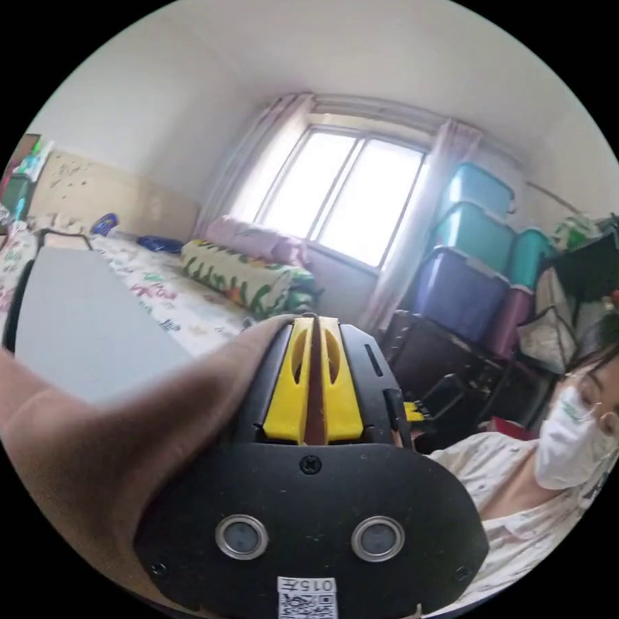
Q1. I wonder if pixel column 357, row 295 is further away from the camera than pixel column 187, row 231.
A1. nope

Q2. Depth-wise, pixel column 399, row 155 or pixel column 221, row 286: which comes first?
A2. It's pixel column 221, row 286.

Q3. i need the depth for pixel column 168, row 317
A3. Close to 0.70 m.

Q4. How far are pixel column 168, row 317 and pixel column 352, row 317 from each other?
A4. About 1.72 m, straight-line.

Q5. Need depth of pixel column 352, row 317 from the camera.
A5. The depth is 2.04 m.

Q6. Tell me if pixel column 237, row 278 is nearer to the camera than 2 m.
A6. yep

